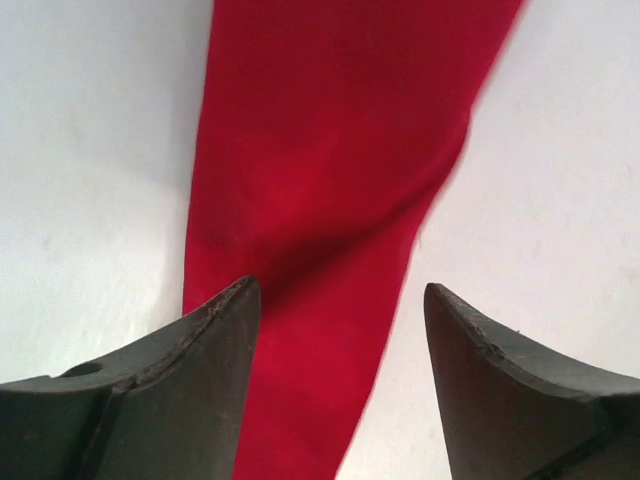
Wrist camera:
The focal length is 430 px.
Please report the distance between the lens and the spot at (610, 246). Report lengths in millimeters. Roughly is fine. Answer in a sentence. The spot at (610, 246) sits about 218 mm away.
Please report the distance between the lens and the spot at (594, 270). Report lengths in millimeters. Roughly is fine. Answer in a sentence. The spot at (594, 270) sits about 222 mm away.
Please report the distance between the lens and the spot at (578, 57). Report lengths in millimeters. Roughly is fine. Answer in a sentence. The spot at (578, 57) sits about 167 mm away.
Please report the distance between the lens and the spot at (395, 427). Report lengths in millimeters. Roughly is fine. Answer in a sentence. The spot at (395, 427) sits about 235 mm away.
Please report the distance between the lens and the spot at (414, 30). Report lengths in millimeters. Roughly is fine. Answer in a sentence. The spot at (414, 30) sits about 142 mm away.
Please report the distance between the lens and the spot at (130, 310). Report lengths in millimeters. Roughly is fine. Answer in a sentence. The spot at (130, 310) sits about 165 mm away.
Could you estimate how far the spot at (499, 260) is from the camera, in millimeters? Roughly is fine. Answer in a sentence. It's about 202 mm away.
